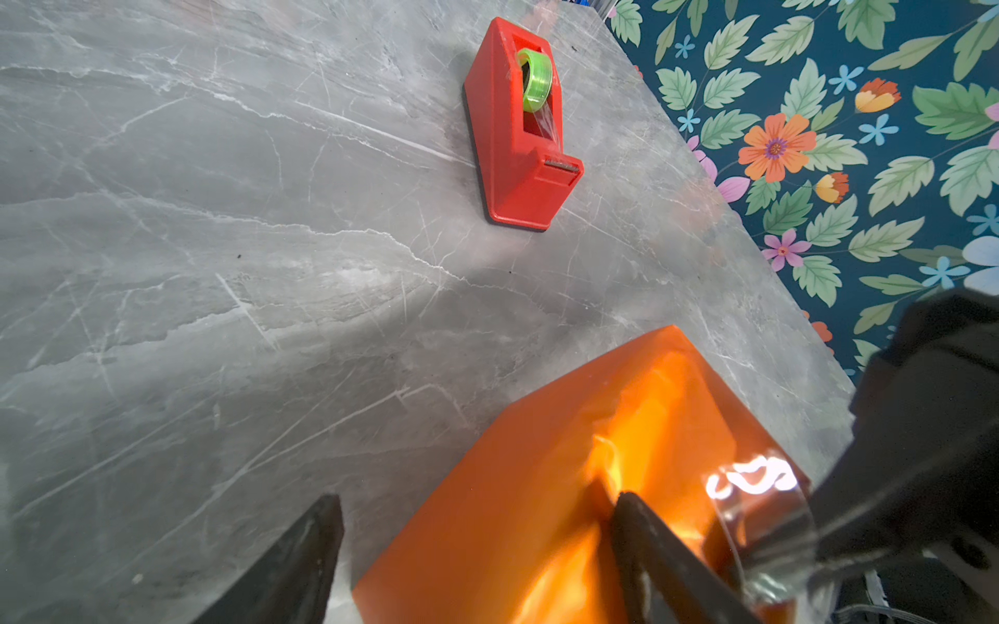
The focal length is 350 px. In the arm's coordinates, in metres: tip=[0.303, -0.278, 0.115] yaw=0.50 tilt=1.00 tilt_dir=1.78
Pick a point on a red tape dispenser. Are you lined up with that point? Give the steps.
Red tape dispenser: pixel (532, 176)
Where the gripper would land, going straight down: (389, 512)
Offset right in the image: about 0.069 m
Offset up in the image: about 0.204 m
Image right, in the arm's axes = (cos(yaw), sin(yaw)) = (cos(0.50), sin(0.50)) = (0.878, 0.479)
Image up, in the arm's axes = (-sin(yaw), cos(yaw)) = (-0.479, 0.878)
Move = offset right * image right + offset up * image up = 0.069 * (0.878, 0.479) + 0.204 * (-0.479, 0.878) = (-0.037, 0.212) m
Goal = tip + move = (0.303, -0.278) + (-0.037, 0.212) = (0.266, -0.066) m
Length of the move = sqrt((-0.037)^2 + 0.212^2) = 0.215 m
Lined up (within 0.02 m)? 0.215 >= 0.02, so no
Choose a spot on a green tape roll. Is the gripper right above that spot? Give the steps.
Green tape roll: pixel (536, 63)
Where the gripper would land, going straight down: (389, 512)
Offset right in the image: about 0.065 m
Offset up in the image: about 0.293 m
Image right, in the arm's axes = (cos(yaw), sin(yaw)) = (cos(0.50), sin(0.50)) = (0.878, 0.479)
Image up, in the arm's axes = (-sin(yaw), cos(yaw)) = (-0.479, 0.878)
Move = offset right * image right + offset up * image up = 0.065 * (0.878, 0.479) + 0.293 * (-0.479, 0.878) = (-0.083, 0.288) m
Goal = tip + move = (0.303, -0.278) + (-0.083, 0.288) = (0.220, 0.010) m
Length of the move = sqrt((-0.083)^2 + 0.288^2) = 0.300 m
Lined up (within 0.02 m)? 0.300 >= 0.02, so no
